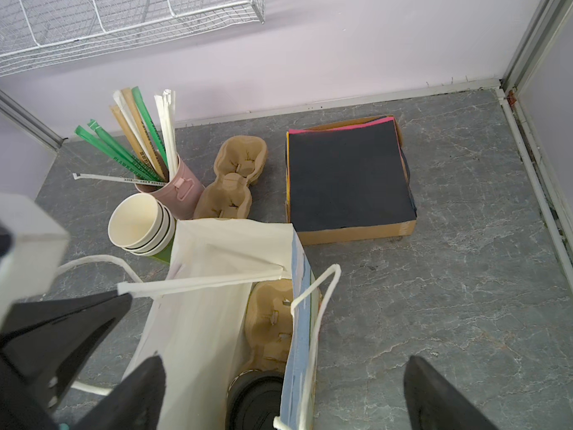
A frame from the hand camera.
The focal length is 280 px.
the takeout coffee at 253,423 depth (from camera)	29.4 centimeters.
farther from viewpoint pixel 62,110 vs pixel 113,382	Pixel 62,110.
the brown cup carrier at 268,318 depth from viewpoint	45.8 centimeters.
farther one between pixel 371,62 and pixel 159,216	Pixel 371,62.
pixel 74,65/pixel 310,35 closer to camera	Pixel 310,35.
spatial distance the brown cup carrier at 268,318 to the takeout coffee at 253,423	17.0 centimeters.
